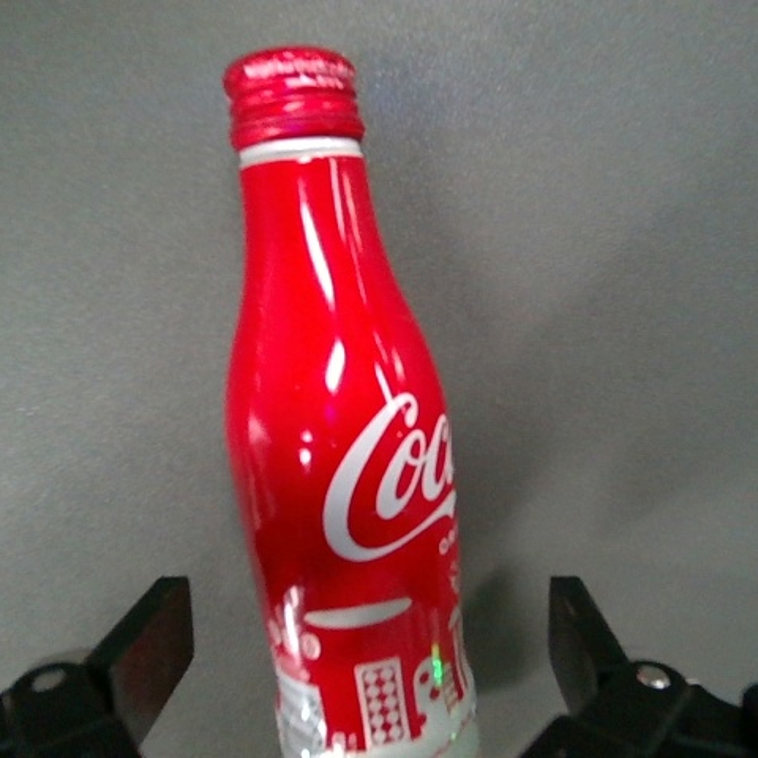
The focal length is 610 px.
Sideways and up-down adjustment to point the claw at the coke bottle?
0.1 inches left, 2.0 inches up.
